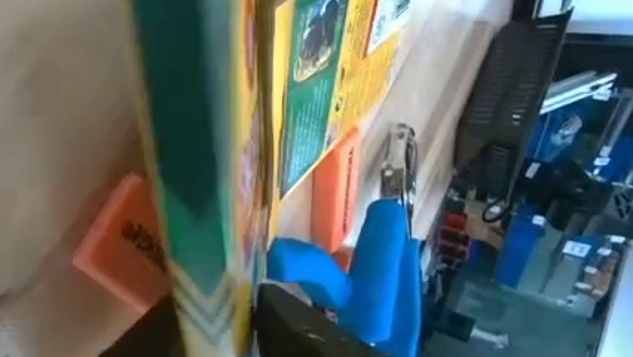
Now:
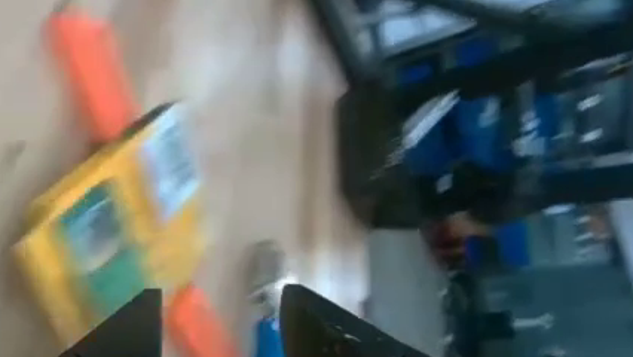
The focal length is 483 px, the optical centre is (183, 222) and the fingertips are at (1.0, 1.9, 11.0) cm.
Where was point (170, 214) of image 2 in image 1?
[378, 43]
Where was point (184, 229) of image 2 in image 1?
[379, 66]
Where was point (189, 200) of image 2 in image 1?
[394, 35]
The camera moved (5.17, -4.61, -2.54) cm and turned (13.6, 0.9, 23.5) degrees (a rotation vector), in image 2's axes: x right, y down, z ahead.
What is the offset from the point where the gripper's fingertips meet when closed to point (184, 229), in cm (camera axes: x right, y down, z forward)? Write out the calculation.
Same point in image 1: (379, 66)
Lens distortion: small
With the camera's turn undone = (379, 66) rotated by (-13.6, -0.9, -23.5) degrees = (308, 125)
Shift in x = 308 - 184 = 124 px
Pixels from centre = 308 - 183 = 125 px
Depth = (focal length · move right - pixels from centre · move ahead) / shift = (483 · 5.17 - 125 · (-2.54)) / 124 = (2497.11 - (-317.5)) / 124 = 2814.61 / 124 = 22.7 cm
Right of the camera = (x - centre x) · depth / focal length = (184 - 183) · 22.7 / 483 = 0.0 cm
Down from the camera = (y - centre y) · depth / focal length = (229 - 222) · 22.7 / 483 = 0.3 cm
Offset = (right, down, depth) - fingertips = (0.0, 0.3, 22.7) - (1.0, 1.9, 11.0) = (-1.0, -1.6, 11.7) cm
Would closing now pinch that exact spot? no
